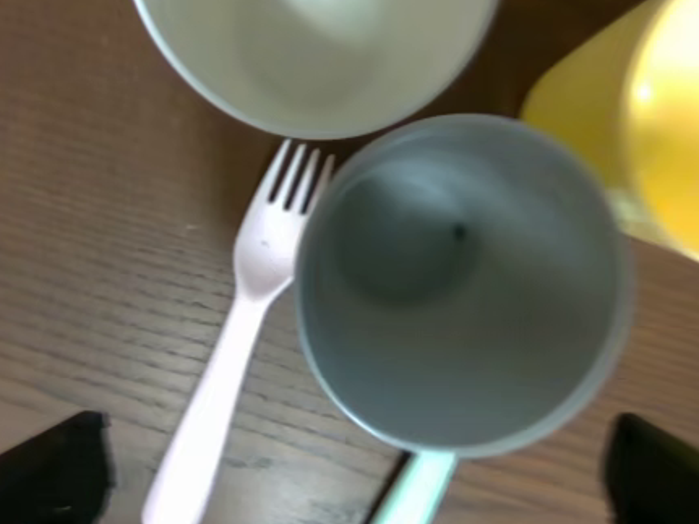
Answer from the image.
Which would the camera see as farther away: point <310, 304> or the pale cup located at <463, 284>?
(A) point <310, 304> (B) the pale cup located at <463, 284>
B

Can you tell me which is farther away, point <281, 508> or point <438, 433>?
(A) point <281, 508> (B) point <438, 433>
A

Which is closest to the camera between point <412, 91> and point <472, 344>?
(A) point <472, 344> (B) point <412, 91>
B

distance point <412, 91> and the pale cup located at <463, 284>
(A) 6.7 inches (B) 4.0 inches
B

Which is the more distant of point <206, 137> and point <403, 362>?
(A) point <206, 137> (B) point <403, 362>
A

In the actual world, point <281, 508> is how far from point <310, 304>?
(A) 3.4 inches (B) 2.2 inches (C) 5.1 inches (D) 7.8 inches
C

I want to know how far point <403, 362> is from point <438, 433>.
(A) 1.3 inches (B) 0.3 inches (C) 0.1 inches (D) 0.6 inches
A

